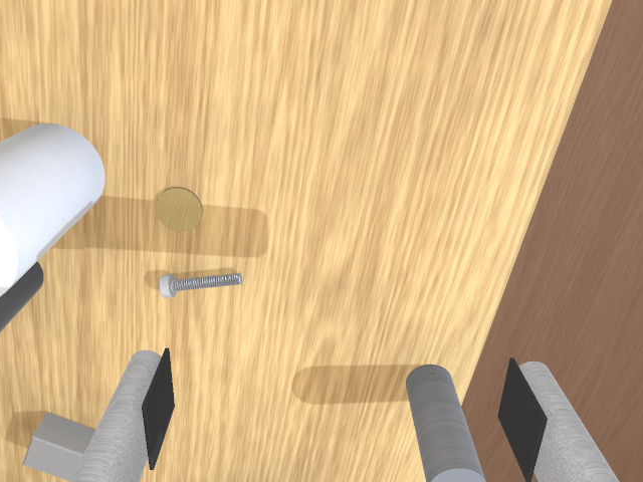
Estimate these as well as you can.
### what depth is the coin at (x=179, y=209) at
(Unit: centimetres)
25.2 centimetres

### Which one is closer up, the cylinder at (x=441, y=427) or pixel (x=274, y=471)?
the cylinder at (x=441, y=427)

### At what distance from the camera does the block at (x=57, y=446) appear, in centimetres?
29.2 centimetres

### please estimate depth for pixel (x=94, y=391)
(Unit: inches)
11.9 inches

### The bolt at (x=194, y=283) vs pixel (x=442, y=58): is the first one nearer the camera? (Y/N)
N

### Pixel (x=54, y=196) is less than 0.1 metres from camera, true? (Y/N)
N

